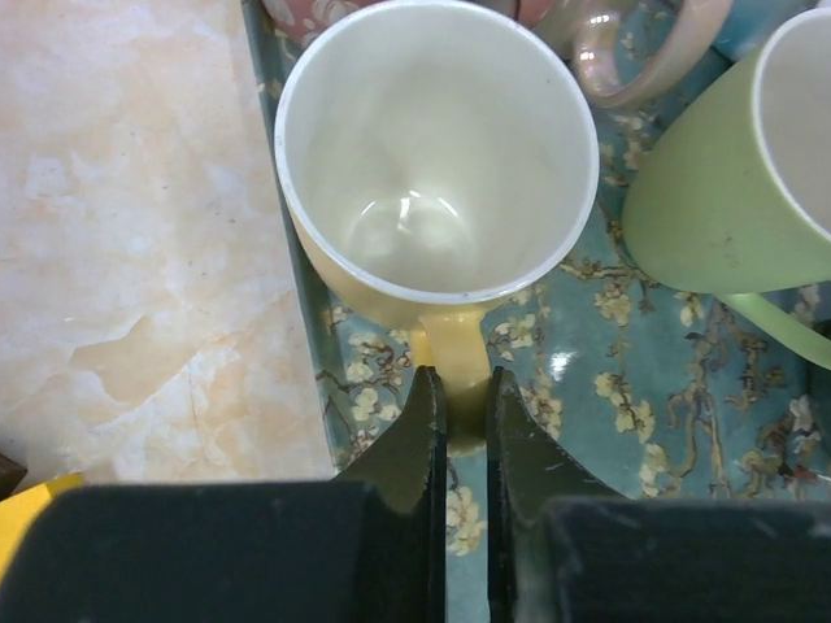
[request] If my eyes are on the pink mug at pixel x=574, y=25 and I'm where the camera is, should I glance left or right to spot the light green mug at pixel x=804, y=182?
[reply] right
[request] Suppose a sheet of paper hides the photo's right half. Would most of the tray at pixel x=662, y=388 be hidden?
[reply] yes
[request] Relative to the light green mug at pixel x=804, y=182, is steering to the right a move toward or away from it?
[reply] toward
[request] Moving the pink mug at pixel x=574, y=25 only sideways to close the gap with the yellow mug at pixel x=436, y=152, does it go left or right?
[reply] left
